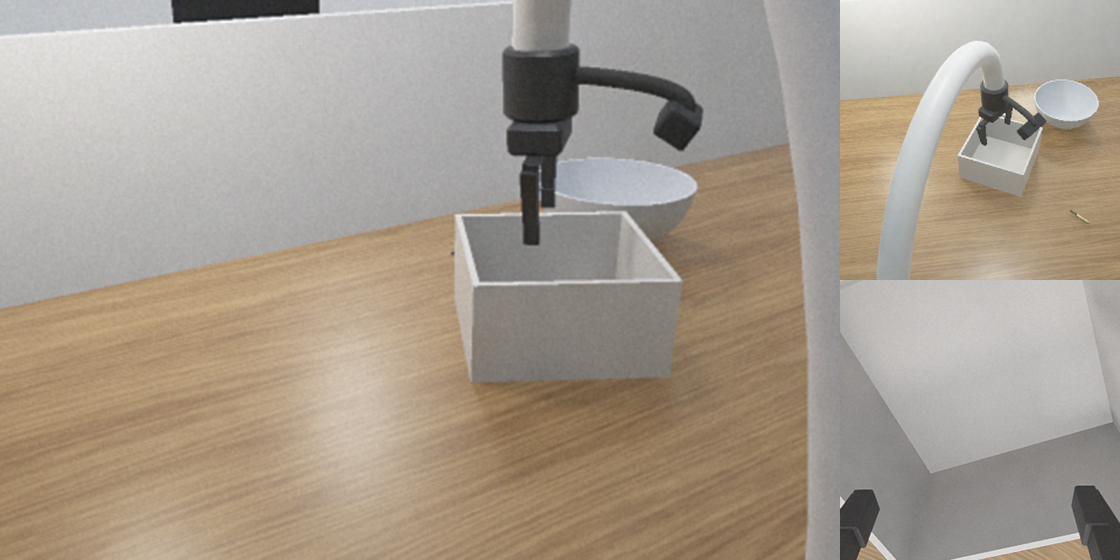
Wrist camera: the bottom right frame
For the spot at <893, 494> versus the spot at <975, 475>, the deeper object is the spot at <975, 475>.
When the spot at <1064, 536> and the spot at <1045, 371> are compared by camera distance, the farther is the spot at <1045, 371>.
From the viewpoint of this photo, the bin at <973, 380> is 20.4 centimeters away.
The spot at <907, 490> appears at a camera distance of 21.2 centimeters.
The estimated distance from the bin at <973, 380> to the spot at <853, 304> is 8.9 centimeters.
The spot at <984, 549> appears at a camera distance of 17.5 centimeters.
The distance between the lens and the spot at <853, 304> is 17.9 centimeters.
